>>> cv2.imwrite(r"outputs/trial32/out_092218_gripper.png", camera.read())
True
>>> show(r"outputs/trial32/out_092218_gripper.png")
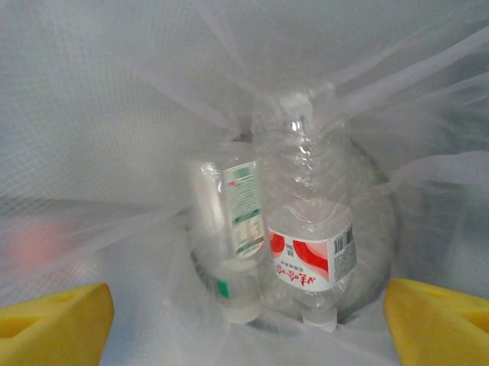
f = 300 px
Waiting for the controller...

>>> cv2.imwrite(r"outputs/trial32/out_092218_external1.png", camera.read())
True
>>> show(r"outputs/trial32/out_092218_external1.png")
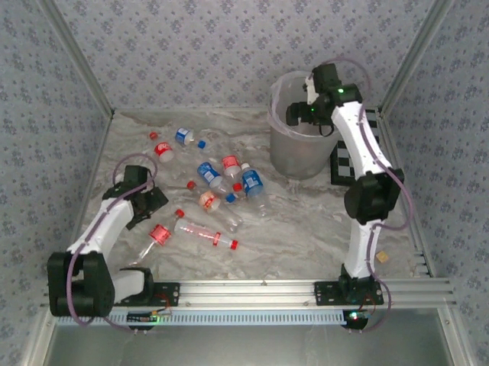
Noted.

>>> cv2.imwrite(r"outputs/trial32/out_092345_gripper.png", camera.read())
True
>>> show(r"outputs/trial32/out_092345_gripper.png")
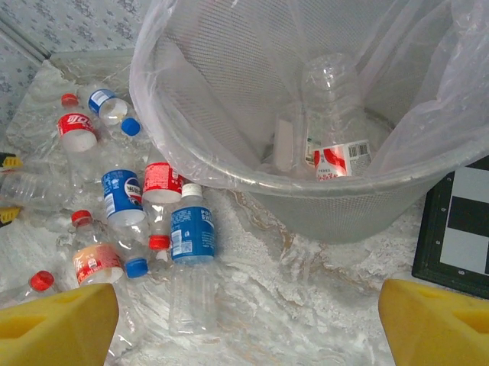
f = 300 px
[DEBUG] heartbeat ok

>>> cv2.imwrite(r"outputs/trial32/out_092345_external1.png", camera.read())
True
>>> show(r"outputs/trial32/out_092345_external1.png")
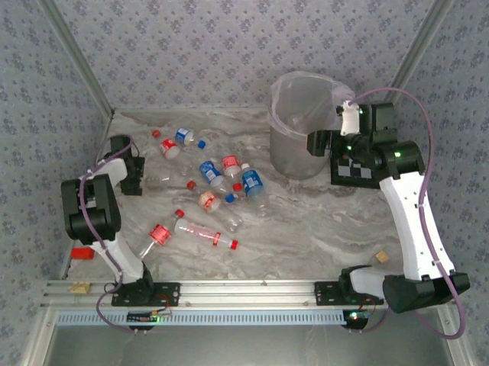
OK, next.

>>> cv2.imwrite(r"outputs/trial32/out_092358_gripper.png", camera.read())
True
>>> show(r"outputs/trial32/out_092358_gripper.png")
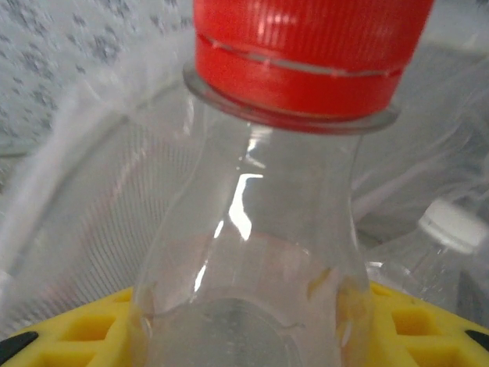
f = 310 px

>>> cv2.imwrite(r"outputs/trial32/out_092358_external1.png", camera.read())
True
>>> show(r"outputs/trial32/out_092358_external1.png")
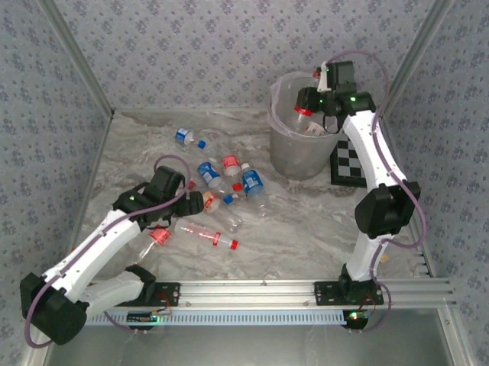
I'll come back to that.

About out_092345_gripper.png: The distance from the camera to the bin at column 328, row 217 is 22.9 centimetres.
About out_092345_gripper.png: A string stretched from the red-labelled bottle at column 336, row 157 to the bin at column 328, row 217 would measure 14.5 centimetres.
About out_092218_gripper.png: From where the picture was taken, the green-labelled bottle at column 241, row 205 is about 26.5 centimetres away.
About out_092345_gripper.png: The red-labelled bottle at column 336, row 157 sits 35.4 centimetres from the camera.
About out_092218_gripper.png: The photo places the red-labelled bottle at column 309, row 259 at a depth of 22.6 centimetres.
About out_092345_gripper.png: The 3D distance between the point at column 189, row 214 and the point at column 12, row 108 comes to 67.8 centimetres.
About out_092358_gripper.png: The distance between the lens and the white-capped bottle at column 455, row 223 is 16.8 centimetres.
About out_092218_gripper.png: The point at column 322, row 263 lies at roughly 22.6 centimetres from the camera.
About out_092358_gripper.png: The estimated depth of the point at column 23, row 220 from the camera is 12.1 centimetres.
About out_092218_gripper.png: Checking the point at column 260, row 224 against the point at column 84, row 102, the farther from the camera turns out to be the point at column 84, row 102.
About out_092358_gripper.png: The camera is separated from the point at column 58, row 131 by 13.6 centimetres.
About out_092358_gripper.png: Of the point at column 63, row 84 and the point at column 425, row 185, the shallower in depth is the point at column 425, row 185.
